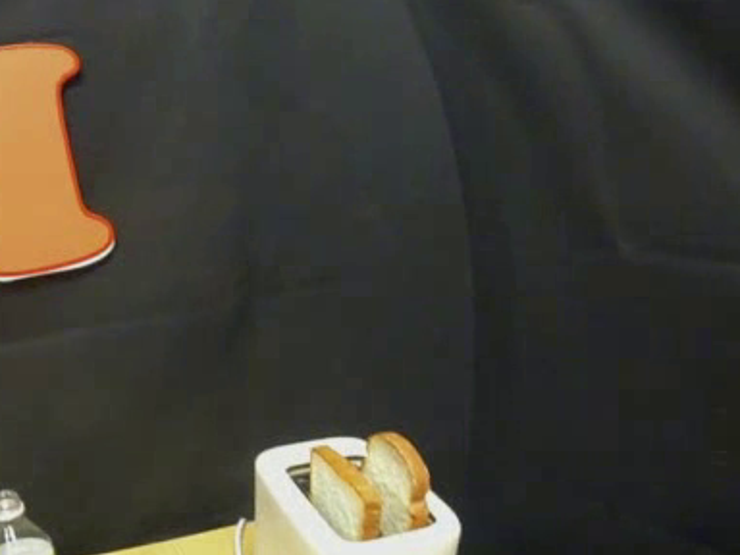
Prompt: Which has more distance from the camera: the surface at column 120, row 31 or the surface at column 511, row 222?
Response: surface at column 511, row 222

Prompt: Depth to the surface at column 195, row 185, please. Report lengths in centimetres. Round it.
Response: 71

Prompt: Can you tell how far the surface at column 355, row 126 is from the camera? Report lengths in centimetres. Round it.
Response: 82

Prompt: What's the camera's distance to the surface at column 482, row 166? Report lengths in centimetres. Round it.
Response: 87

Prompt: Does the surface at column 99, row 303 appear deeper in the image than the surface at column 257, row 147? Write 1 for yes and 0 for no.
Response: 0

Prompt: What's the distance between the surface at column 257, row 147 and the surface at column 99, row 303? Report lengths in centimetres. Round it.
Response: 29

